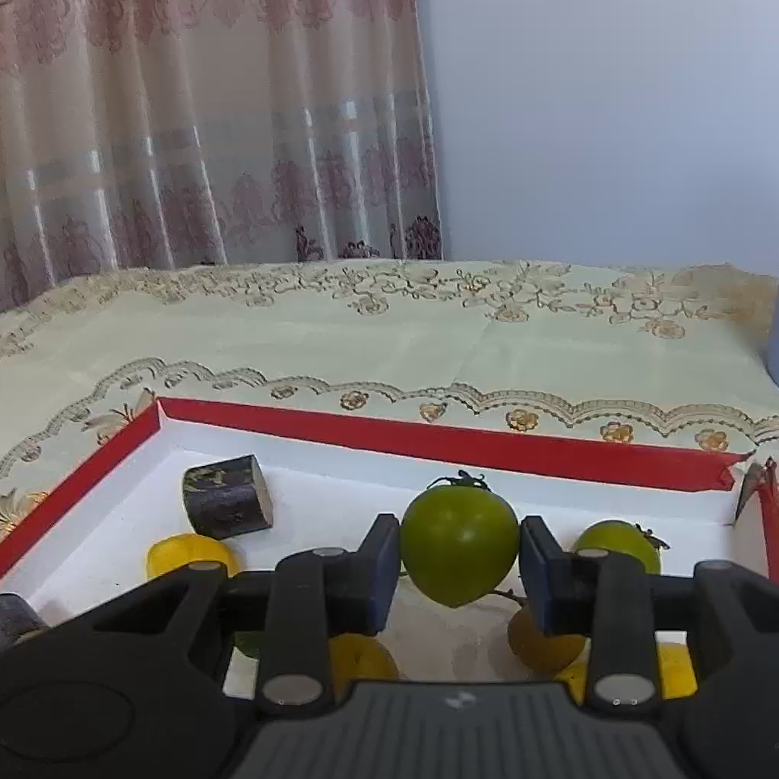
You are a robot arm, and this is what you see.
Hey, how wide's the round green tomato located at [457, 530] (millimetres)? The round green tomato located at [457, 530] measures 30 mm across.
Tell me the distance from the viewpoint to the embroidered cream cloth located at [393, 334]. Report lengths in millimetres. Along the camera's viewing axis, the embroidered cream cloth located at [393, 334] is 427 mm out.
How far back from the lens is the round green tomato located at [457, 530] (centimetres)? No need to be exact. The camera sees the round green tomato located at [457, 530] at a depth of 13 cm.
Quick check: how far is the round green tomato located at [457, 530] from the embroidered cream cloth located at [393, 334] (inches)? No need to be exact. The distance from the round green tomato located at [457, 530] to the embroidered cream cloth located at [393, 334] is 12 in.
